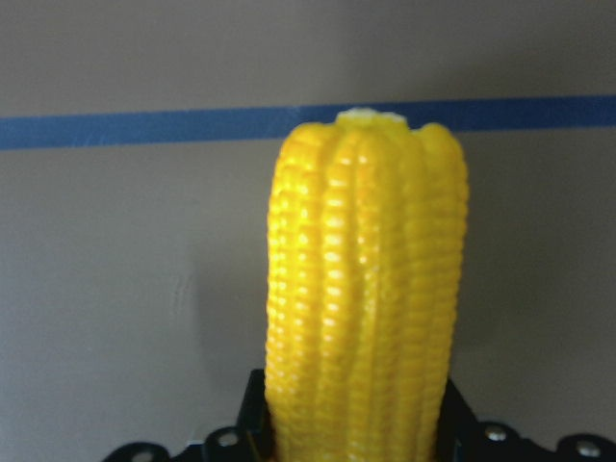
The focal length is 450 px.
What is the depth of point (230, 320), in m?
0.15
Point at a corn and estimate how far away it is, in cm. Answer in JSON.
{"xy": [367, 218], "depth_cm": 9.4}
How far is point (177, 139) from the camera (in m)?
0.14
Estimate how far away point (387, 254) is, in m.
0.10
